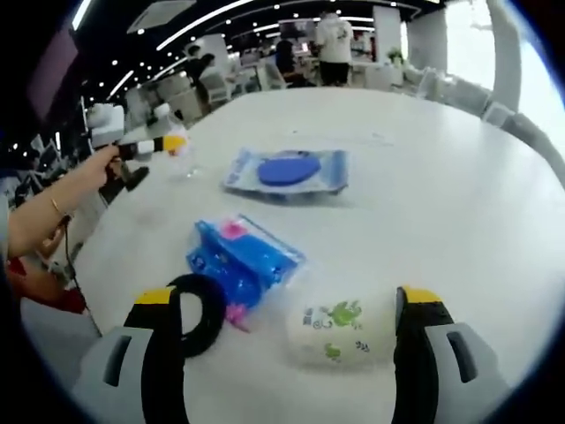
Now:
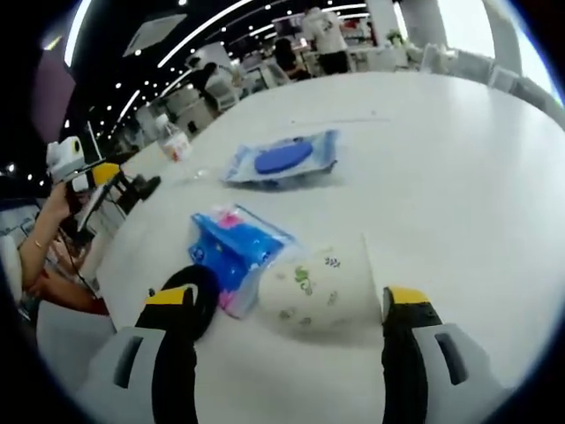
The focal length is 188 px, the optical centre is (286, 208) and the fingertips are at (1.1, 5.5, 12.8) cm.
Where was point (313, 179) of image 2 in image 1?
[320, 198]
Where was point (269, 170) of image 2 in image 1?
[275, 182]
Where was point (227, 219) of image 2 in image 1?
[231, 229]
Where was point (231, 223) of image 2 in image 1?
[237, 233]
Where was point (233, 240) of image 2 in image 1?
[242, 253]
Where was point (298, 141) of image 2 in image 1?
[303, 155]
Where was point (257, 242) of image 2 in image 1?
[266, 257]
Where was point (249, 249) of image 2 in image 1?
[259, 264]
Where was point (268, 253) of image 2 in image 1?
[278, 269]
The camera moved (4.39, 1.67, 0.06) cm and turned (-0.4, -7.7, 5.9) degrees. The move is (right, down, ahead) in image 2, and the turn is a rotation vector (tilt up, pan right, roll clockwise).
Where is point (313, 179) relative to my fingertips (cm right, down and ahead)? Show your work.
In image 1: (320, 198)
Lens distortion: small
Corrected for the turn = (320, 198) rotated by (0.4, 7.7, -5.9) degrees = (346, 191)
Parallax in x = 346 − 313 = 33 px
Pixels from centre = 346 − 286 = 60 px
Depth = (focal length × move right − pixels from centre × move ahead) ÷ parallax = (188 × 4.39 − 60 × 0.06) ÷ 33 = (825.32 − 3.6) ÷ 33 = 821.72 ÷ 33 = 24.9 cm
Right of the camera = (x − centre x) × depth ÷ focal length = (313 − 286) × 24.9 ÷ 188 = 3.6 cm
Down from the camera = (y − centre y) × depth ÷ focal length = (179 − 208) × 24.9 ÷ 188 = -3.8 cm
Offset = (right, down, depth) − fingertips = (3.6, -3.8, 24.9) − (1.1, 5.5, 12.8) = (2.5, -9.3, 12.1) cm
Between the fingers? no
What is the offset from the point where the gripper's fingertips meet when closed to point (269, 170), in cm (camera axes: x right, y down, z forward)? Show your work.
In image 1: (275, 182)
Lens distortion: small
Corrected for the turn = (275, 182) rotated by (0.4, 7.7, -5.9) degrees = (298, 181)
Parallax in x = 298 − 269 = 29 px
Pixels from centre = 298 − 286 = 12 px
Depth = (focal length × move right − pixels from centre × move ahead) ÷ parallax = (188 × 4.39 − 12 × 0.06) ÷ 29 = (825.32 − 0.72) ÷ 29 = 824.6 ÷ 29 = 28.4 cm
Right of the camera ≈ -2.6 cm
Down from the camera ≈ -5.9 cm
Offset = (right, down, depth) − fingertips = (-2.6, -5.9, 28.4) − (1.1, 5.5, 12.8) = (-3.7, -11.4, 15.6) cm
Between the fingers? no
